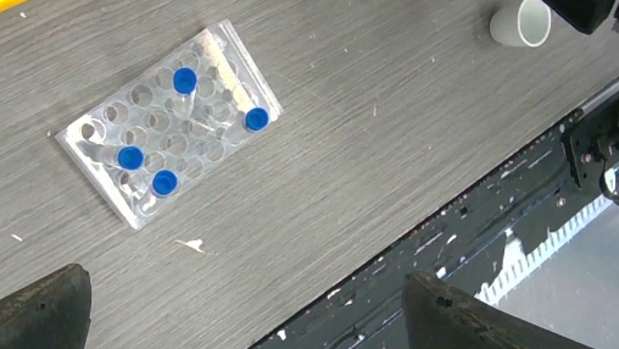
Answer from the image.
<question>Which direction, left or right, do you sweep the white cup to get it farther from the gripper, as the camera sees it?</question>
<answer>right</answer>
<question>If you push the white cup sideways from its left side, as seen from the camera, does it move away from the gripper or toward the gripper?</question>
<answer>away from the gripper</answer>
